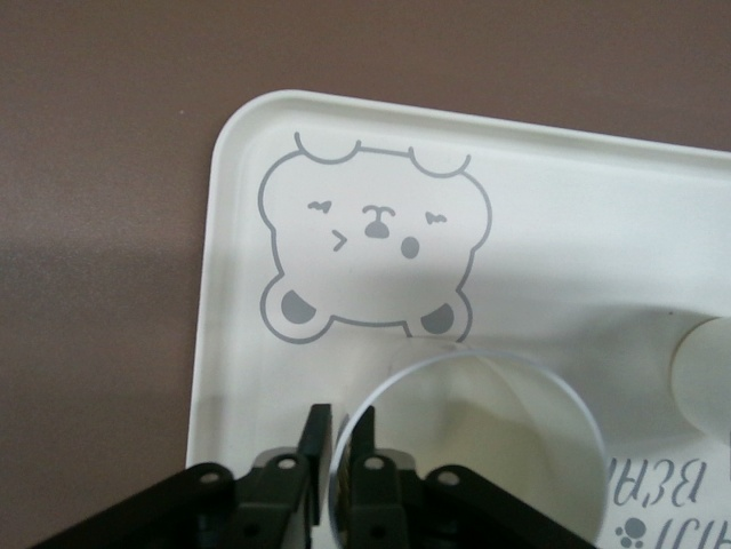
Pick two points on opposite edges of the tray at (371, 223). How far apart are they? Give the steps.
Actual size ~ 22.1 cm
Edge pixels: (203, 282), (673, 351)
Size in the image = sqrt((673 - 203)**2 + (351 - 282)**2) = 475 px
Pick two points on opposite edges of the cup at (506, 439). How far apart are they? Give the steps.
Actual size ~ 8.6 cm
Edge pixels: (338, 439), (601, 439)
Size in the image = 601 - 338 = 263 px
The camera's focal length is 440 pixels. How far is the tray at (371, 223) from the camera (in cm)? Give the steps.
Depth = focal length * actual size / size in the image = 440 * 22.1 / 475 = 20.5 cm
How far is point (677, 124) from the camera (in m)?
0.215
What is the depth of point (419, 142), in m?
0.195
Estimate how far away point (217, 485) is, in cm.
10.9
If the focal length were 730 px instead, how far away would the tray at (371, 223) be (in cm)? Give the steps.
Depth = focal length * actual size / size in the image = 730 * 22.1 / 475 = 34.0 cm
